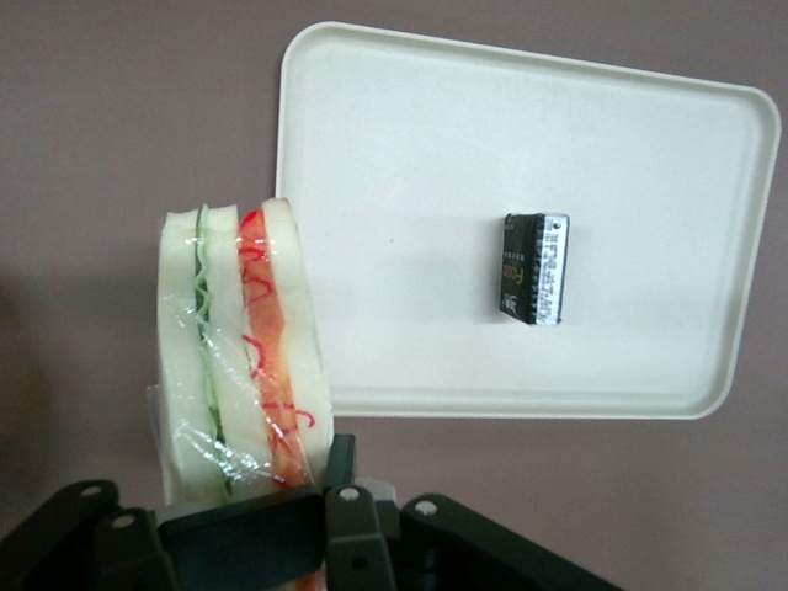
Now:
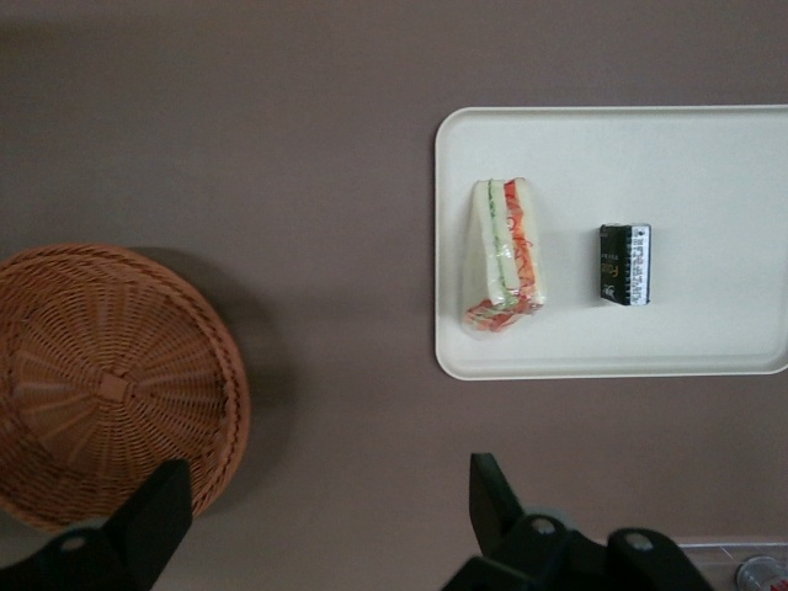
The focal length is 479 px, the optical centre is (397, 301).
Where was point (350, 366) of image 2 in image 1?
[142, 387]
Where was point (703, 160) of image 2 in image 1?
[638, 143]
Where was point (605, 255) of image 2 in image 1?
[508, 254]
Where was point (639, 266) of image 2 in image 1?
[551, 272]
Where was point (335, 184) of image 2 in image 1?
[126, 113]
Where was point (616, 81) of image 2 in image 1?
[538, 21]
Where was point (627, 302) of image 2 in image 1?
[532, 319]
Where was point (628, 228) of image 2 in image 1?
[540, 217]
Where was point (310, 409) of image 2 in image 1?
[77, 448]
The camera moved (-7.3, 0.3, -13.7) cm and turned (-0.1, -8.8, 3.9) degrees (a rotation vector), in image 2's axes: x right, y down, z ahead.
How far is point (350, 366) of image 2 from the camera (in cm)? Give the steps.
In image 1: (142, 387)
Lens distortion: small
Corrected for the turn = (142, 387) rotated by (0.1, 8.8, -3.9) degrees = (236, 394)
Shift in x = 236 - 350 = -114 px
Pixels from centre = 236 - 397 = -161 px
Depth = (focal length · move right - pixels from centre · move ahead) / shift = (479 · (-7.3) - (-161) · (-13.7)) / (-114) = (-3496.7 - 2205.7) / (-114) = -5702.4 / (-114) = 50.0 cm
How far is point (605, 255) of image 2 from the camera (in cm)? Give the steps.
In image 1: (508, 254)
Lens distortion: small
Corrected for the turn = (508, 254) rotated by (0.1, 8.8, -3.9) degrees = (585, 240)
Shift in x = 585 - 605 = -20 px
Pixels from centre = 585 - 397 = 188 px
Depth = (focal length · move right - pixels from centre · move ahead) / shift = (479 · (-7.3) - 188 · (-13.7)) / (-20) = (-3496.7 - (-2575.6)) / (-20) = -921.1 / (-20) = 46.1 cm
